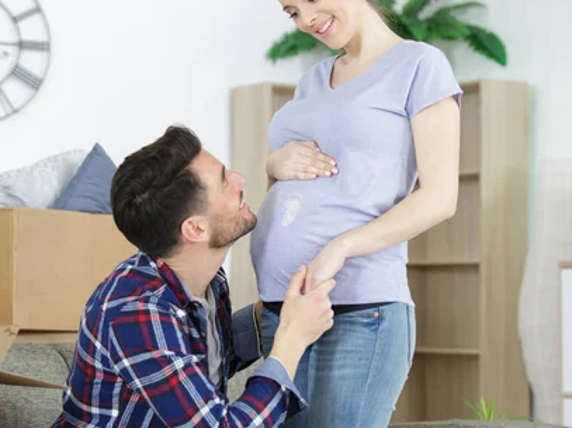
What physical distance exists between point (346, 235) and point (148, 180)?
297 mm

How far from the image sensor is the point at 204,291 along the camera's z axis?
1818 millimetres

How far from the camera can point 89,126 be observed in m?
5.20

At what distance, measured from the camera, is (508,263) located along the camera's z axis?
5.19m

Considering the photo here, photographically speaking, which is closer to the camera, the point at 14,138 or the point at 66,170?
the point at 66,170

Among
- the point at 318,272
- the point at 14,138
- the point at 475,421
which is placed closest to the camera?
the point at 318,272

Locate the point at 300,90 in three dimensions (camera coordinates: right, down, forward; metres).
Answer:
(0.02, -0.19, 1.90)

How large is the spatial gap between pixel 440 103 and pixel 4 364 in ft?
3.84

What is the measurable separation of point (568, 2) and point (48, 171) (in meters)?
2.97

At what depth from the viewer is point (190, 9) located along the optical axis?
5549 millimetres

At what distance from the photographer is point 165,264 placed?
5.74 ft

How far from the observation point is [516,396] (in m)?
5.13

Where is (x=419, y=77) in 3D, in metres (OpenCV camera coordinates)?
(0.19, -0.19, 1.72)

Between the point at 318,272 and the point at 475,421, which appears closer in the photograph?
the point at 318,272

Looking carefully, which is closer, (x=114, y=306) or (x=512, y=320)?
(x=114, y=306)

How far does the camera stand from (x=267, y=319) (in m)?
1.79

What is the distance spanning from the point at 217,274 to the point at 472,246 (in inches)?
140

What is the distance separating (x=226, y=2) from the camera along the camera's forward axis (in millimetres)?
5652

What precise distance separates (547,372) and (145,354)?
11.3ft

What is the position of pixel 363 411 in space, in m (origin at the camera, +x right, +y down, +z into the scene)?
(0.11, 0.27, 1.68)

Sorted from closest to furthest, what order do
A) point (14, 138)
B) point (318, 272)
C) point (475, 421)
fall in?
point (318, 272) → point (475, 421) → point (14, 138)

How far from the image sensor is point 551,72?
5.30 metres

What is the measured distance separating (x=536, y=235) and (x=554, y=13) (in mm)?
1093
